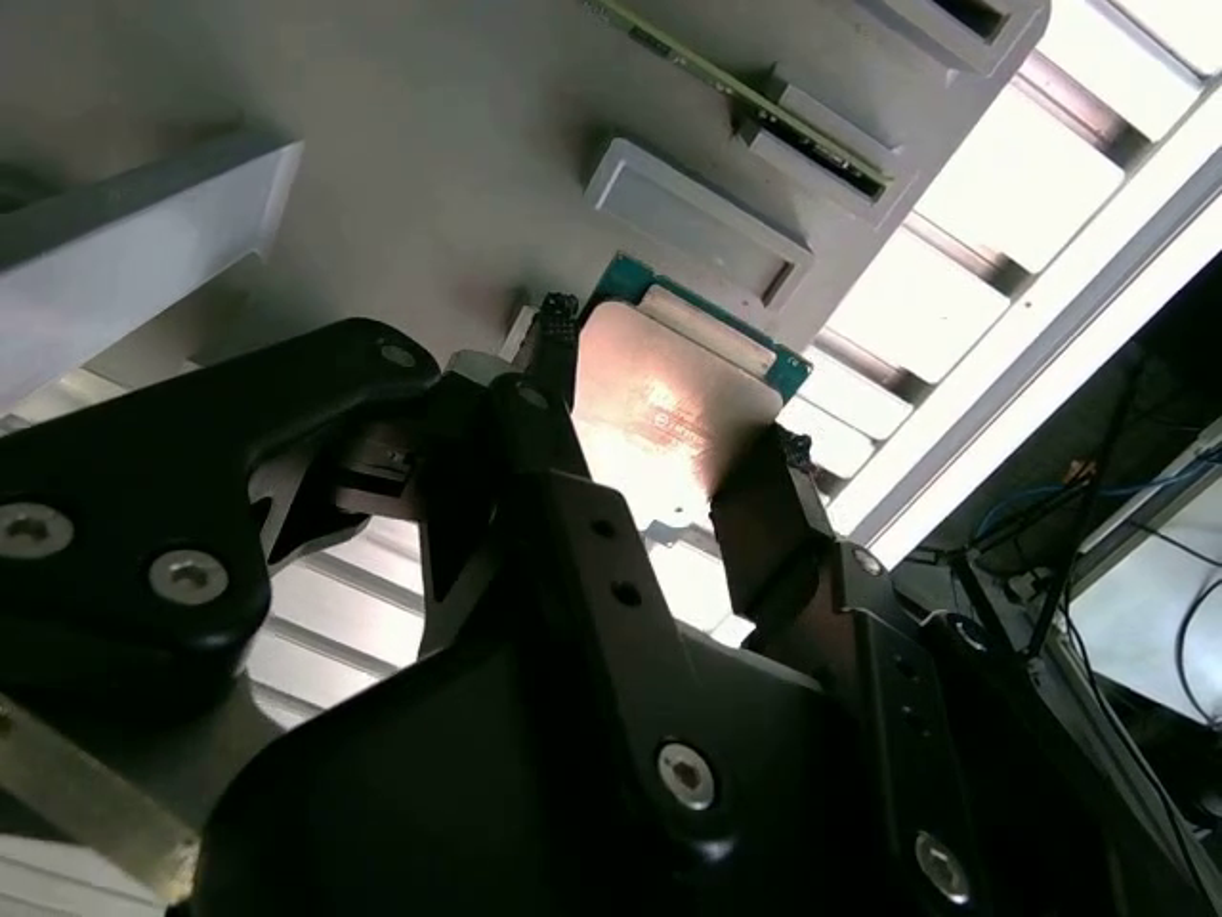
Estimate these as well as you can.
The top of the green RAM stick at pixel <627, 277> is three inches above the tabletop.
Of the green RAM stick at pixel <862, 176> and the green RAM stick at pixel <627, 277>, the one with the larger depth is the green RAM stick at pixel <862, 176>.
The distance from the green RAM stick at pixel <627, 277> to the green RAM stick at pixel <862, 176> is three inches.
